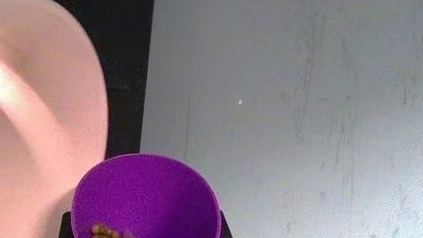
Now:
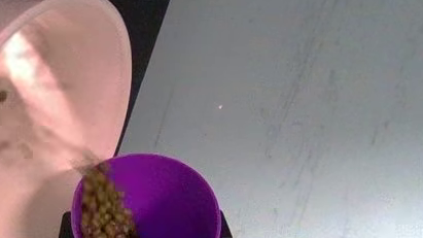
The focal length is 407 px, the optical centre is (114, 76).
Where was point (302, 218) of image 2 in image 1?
[352, 196]
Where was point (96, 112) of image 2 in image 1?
[77, 113]
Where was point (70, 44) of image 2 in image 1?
[34, 52]
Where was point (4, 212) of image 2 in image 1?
[6, 226]
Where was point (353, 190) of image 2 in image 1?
[398, 154]
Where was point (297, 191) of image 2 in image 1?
[340, 168]
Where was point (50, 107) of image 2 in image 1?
[35, 119]
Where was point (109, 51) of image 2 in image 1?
[69, 48]
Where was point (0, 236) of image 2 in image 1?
out of view
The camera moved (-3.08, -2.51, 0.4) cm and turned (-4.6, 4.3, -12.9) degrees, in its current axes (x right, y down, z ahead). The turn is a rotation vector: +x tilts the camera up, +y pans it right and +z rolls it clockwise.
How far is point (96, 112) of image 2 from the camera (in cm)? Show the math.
In image 1: (77, 113)
Lens distortion: small
Without the rotation = (77, 113) rotated by (4.6, -4.3, 12.9) degrees = (43, 68)
Shift in x = 43 − 96 = -53 px
Pixels from centre = 43 − 114 = -71 px
Depth = (focal length × move right − pixels from centre × move ahead) ÷ shift = (407 × (-3.08) − (-71) × 0.4) ÷ (-53) = (-1253.56 − (-28.4)) ÷ (-53) = -1225.16 ÷ (-53) = 23.1 cm
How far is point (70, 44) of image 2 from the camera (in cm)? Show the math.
In image 1: (34, 52)
Lens distortion: small
Without the rotation = (34, 52) rotated by (4.6, -4.3, 12.9) degrees = (12, -3)
Shift in x = 12 − 70 = -58 px
Pixels from centre = 12 − 114 = -102 px
Depth = (focal length × move right − pixels from centre × move ahead) ÷ shift = (407 × (-3.08) − (-102) × 0.4) ÷ (-58) = (-1253.56 − (-40.8)) ÷ (-58) = -1212.76 ÷ (-58) = 20.9 cm
